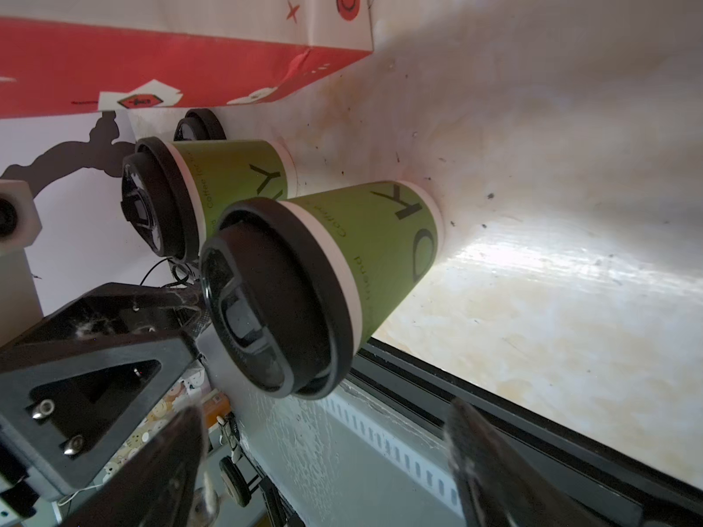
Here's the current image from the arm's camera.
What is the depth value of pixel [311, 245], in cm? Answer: The camera is 10.7 centimeters from pixel [311, 245].
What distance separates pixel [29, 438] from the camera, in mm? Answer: That's 116 millimeters.
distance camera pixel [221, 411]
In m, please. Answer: Somewhere near 0.719 meters.
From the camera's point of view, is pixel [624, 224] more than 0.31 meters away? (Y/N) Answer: N
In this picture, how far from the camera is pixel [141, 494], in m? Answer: It's roughly 0.064 meters from the lens.
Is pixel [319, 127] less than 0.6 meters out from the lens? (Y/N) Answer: Y
